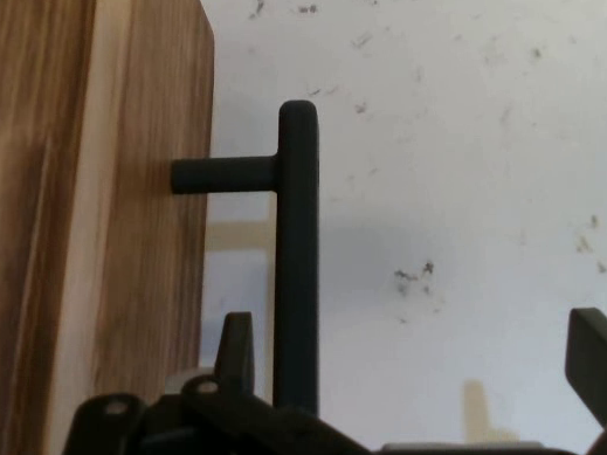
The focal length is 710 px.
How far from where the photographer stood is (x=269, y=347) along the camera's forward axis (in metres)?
0.305

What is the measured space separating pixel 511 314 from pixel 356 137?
10.5cm

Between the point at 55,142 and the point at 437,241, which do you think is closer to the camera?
the point at 55,142

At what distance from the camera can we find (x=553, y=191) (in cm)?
31.0

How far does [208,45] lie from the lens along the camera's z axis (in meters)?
0.335

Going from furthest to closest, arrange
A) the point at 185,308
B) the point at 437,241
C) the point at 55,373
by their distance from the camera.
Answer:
1. the point at 437,241
2. the point at 185,308
3. the point at 55,373

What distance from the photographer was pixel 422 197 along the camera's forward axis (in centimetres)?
31.7

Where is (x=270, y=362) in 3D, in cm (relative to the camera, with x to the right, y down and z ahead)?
(-1.4, 5.7, 30.4)

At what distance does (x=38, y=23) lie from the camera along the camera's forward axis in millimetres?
208

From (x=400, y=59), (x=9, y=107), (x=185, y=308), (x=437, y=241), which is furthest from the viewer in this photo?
(x=400, y=59)

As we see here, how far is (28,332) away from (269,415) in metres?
0.091

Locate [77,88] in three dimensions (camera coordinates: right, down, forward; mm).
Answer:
(-65, -40, 202)

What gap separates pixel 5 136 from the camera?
7.75 inches

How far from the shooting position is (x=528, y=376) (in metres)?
0.287

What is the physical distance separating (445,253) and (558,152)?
67 millimetres

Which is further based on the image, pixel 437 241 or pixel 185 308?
pixel 437 241

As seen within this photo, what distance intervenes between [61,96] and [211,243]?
134 mm

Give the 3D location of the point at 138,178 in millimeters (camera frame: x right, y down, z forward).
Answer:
(-53, -16, 225)

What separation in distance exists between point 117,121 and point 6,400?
84 millimetres

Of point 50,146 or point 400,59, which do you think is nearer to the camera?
point 50,146

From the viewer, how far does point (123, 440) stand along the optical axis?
0.364 feet

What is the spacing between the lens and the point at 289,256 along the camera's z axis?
9.53 inches

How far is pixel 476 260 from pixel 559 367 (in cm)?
5.3
